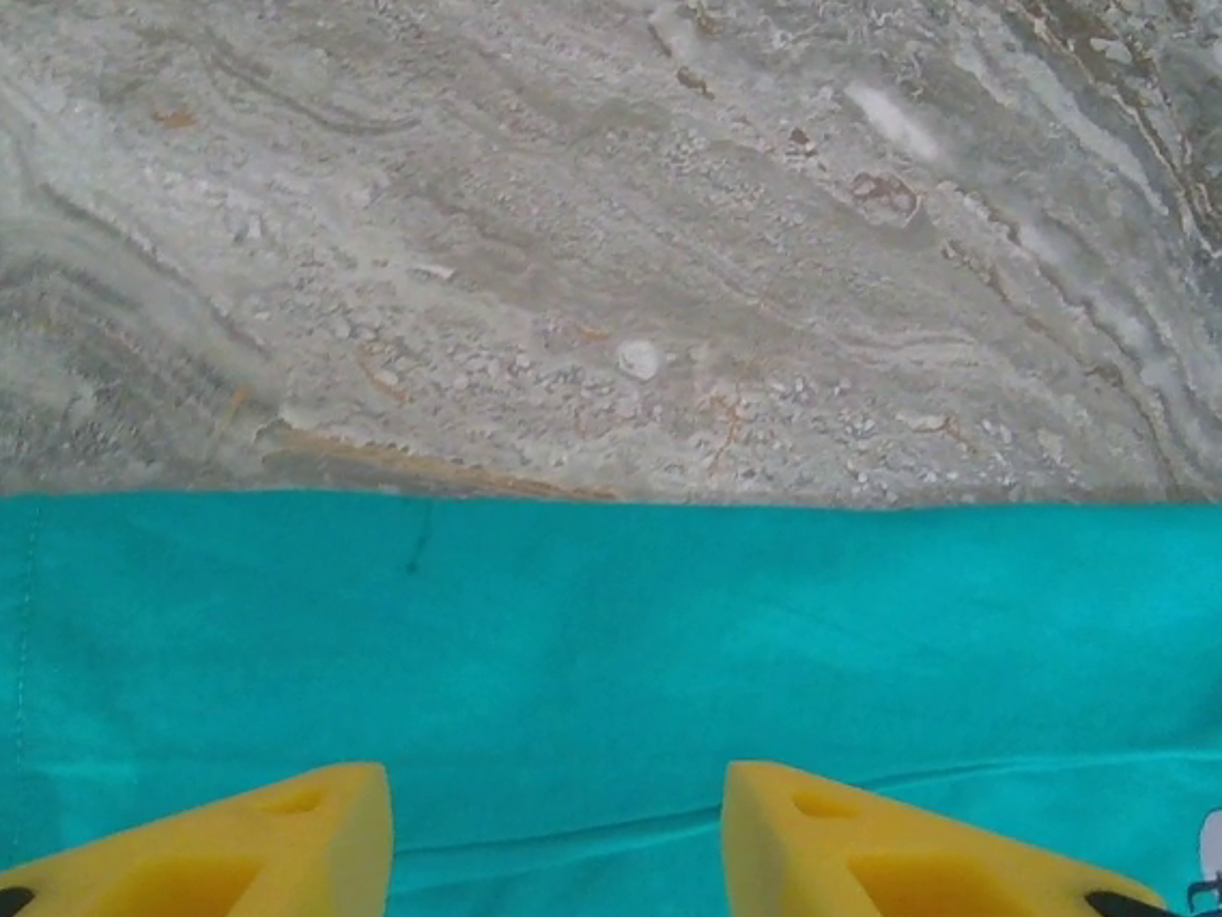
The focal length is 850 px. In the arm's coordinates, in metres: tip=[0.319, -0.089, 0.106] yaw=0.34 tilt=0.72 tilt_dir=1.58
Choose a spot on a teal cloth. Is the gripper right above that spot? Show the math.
Teal cloth: at (556, 672)
Where the gripper would land: (441, 753)
Error right in the picture ≈ 0.024 m
Error up in the picture ≈ 0.017 m
Picture right, in the arm's axes = (cos(yaw), sin(yaw)) = (cos(0.34), sin(0.34)) = (0.943, 0.333)
Picture up, in the arm's axes = (-sin(yaw), cos(yaw)) = (-0.333, 0.943)
Move = error right × picture right + error up × picture up = 0.024 × (0.943, 0.333) + 0.017 × (-0.333, 0.943) = (0.017, 0.024) m
New position = tip + move = (0.319, -0.089) + (0.017, 0.024) = (0.336, -0.065) m
Length of the move = √(0.017² + 0.024²) = 0.029 m
Lined up (within 0.02 m)? 0.029 ≥ 0.02, so no
